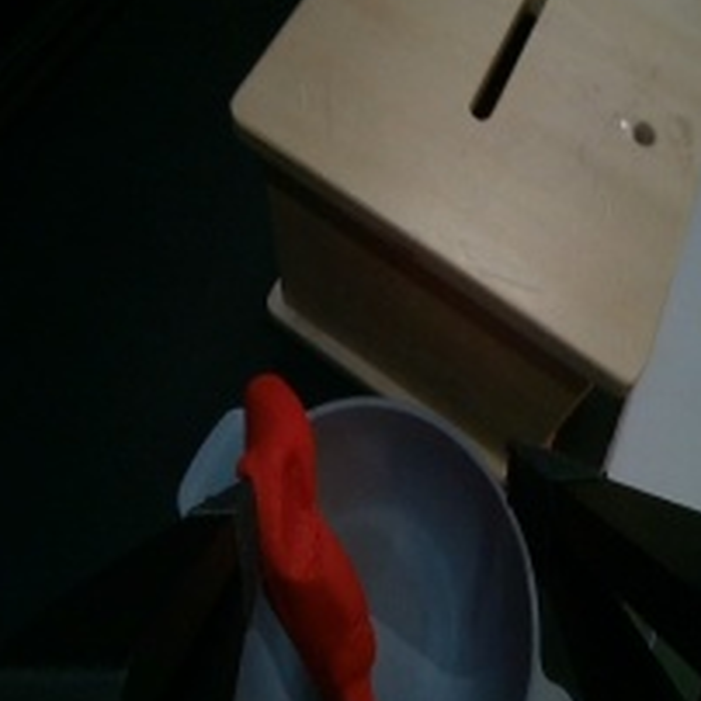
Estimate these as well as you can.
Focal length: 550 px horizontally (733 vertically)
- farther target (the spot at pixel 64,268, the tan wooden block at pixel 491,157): The spot at pixel 64,268.
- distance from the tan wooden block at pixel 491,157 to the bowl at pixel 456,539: 13 centimeters.
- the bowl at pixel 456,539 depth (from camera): 25 centimeters.
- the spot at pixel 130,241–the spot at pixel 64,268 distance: 4 centimeters.
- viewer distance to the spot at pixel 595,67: 19 centimeters.
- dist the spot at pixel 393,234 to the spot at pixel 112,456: 18 centimeters.
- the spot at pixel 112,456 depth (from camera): 27 centimeters.
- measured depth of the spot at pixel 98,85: 35 centimeters.
